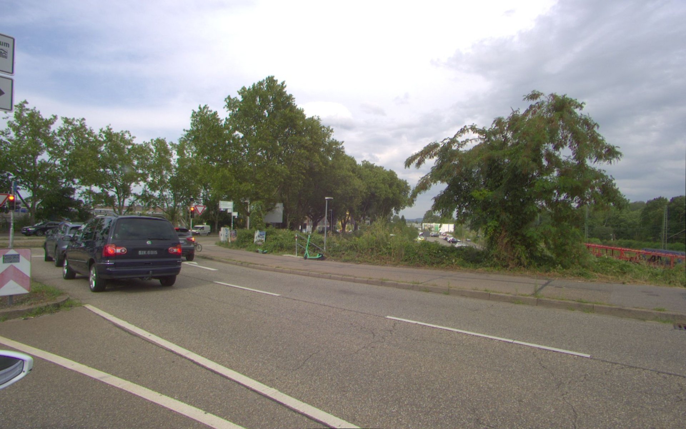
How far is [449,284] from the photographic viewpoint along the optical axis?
9.00 metres

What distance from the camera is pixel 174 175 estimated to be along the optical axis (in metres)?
65.3

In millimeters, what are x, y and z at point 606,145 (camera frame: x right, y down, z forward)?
(7505, -2060, 9988)

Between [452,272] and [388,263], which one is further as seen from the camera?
[388,263]

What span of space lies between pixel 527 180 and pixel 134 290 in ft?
38.1

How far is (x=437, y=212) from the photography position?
45.2ft

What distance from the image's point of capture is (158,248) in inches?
321

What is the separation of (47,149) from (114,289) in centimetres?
4720

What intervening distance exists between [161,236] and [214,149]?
38512 millimetres

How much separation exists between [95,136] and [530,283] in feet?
190

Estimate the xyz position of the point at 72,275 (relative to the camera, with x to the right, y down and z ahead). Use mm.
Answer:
(-7484, 1441, 9685)

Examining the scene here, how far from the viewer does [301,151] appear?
45.9 m

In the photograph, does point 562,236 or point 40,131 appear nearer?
point 562,236

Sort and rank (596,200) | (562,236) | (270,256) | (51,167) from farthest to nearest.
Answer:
(51,167), (270,256), (562,236), (596,200)

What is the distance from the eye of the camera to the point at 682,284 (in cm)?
897

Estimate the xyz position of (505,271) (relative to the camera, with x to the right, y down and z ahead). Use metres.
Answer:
(5.33, 1.60, 11.53)

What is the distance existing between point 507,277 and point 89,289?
1117cm

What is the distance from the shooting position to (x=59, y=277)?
9713mm

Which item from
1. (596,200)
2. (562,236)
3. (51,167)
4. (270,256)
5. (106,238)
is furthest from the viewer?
(51,167)

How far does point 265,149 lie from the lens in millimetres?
44235

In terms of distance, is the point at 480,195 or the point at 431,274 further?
the point at 480,195

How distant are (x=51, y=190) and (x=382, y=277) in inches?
2101

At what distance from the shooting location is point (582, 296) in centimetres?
779
